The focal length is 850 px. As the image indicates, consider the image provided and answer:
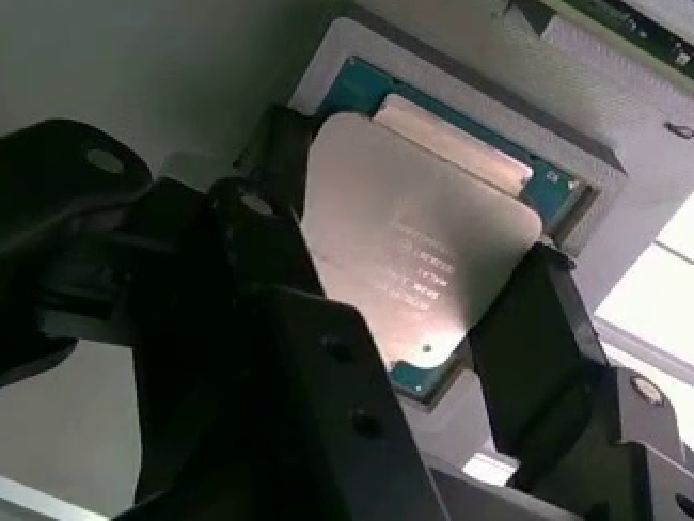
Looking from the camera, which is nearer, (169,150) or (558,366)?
(558,366)

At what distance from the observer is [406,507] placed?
71mm

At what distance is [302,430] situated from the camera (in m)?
0.07

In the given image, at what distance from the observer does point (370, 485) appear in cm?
7.1

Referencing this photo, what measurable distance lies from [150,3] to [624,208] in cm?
9.3

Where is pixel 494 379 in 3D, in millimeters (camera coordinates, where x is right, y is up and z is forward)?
(25, -20, 144)

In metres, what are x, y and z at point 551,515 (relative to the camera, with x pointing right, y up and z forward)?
(0.022, -0.028, 0.092)

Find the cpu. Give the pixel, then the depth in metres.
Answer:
[415, 255], 0.145 metres

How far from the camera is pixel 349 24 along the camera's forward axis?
132mm

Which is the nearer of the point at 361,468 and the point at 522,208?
the point at 361,468

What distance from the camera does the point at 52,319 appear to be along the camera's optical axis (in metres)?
0.10

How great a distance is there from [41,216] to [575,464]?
7.4 cm

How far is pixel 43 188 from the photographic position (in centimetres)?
9.6

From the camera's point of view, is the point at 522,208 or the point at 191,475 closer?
the point at 191,475

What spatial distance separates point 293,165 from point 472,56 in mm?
41

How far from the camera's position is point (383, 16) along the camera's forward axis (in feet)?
0.47

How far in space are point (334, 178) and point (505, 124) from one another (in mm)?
30

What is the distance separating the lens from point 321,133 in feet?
0.44
